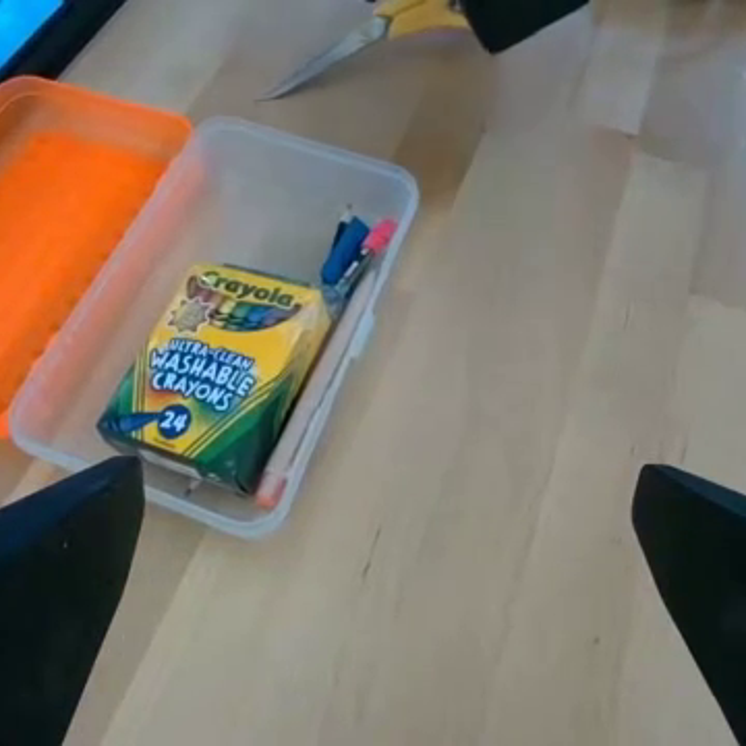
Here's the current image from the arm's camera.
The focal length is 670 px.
Q: tool tip to the red-tipped pencil, distance please
Options: 50 mm | 202 mm | 101 mm
A: 202 mm
Q: Does the green-yellow crayon box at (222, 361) lie closer than 400 mm to the tips of the claw?
Options: No | Yes
A: Yes
